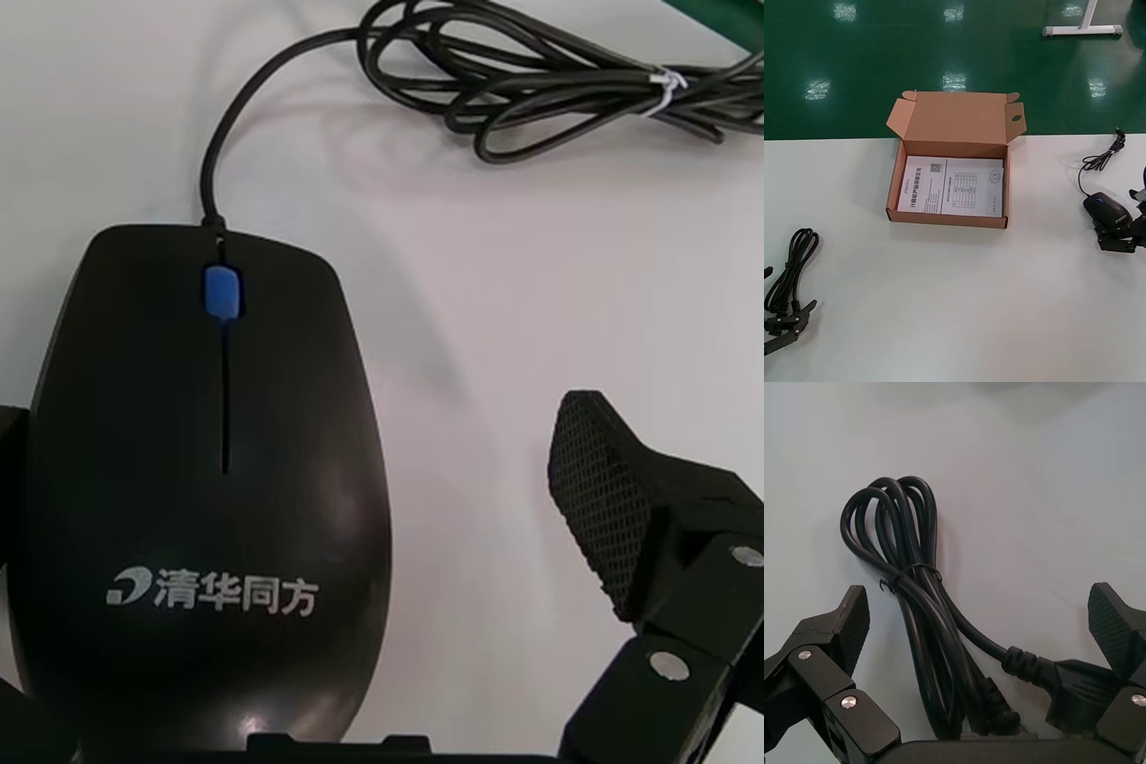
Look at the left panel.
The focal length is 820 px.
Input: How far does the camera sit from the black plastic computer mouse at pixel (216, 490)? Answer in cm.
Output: 12.0 centimeters
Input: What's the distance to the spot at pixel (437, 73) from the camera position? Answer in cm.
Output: 23.0 centimeters
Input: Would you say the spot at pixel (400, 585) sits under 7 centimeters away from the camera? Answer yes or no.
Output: No
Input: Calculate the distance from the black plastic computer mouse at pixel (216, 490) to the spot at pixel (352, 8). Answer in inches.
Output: 6.8 inches
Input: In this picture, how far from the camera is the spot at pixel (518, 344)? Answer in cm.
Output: 20.0 centimeters
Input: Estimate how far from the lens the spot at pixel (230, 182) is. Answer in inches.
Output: 7.6 inches
